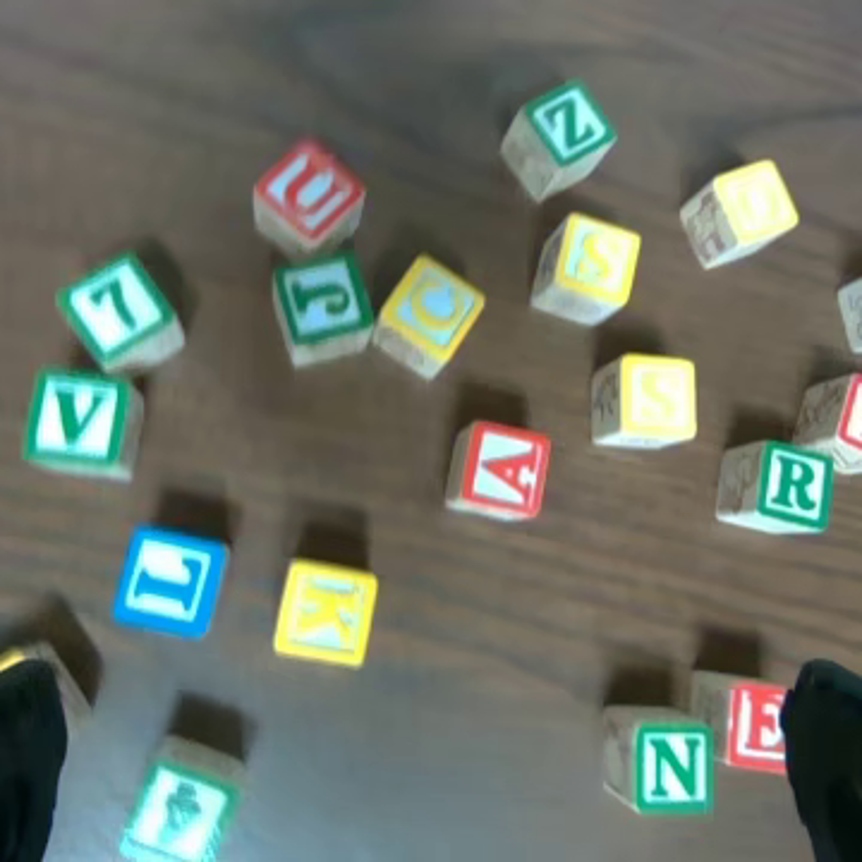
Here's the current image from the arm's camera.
- If you sort the yellow block at <329, 590> and the cube at <559, 142> by x ascending, which is at index 0, the yellow block at <329, 590> or the cube at <559, 142>?
- the yellow block
- Suppose I flip the picture like a mirror. Where does the yellow block at <329, 590> land relative to the cube at <559, 142>: left or right?
- right
